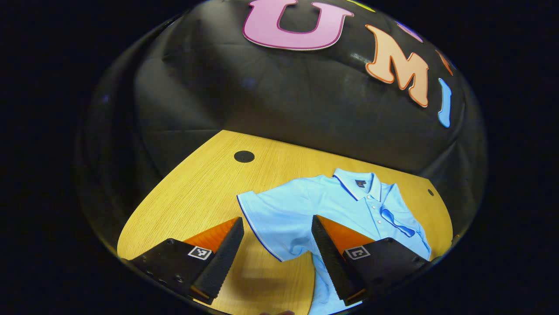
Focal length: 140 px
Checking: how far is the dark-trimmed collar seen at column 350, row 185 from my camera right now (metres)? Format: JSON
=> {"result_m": 0.289}
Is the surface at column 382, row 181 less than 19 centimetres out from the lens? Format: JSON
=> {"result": false}
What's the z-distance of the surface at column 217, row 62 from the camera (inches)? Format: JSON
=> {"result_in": 10.7}
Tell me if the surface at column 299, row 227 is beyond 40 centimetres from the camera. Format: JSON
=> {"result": false}
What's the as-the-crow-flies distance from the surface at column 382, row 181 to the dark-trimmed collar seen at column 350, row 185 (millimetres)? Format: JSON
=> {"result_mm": 160}
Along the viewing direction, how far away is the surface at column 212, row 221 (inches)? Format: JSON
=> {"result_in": 7.0}
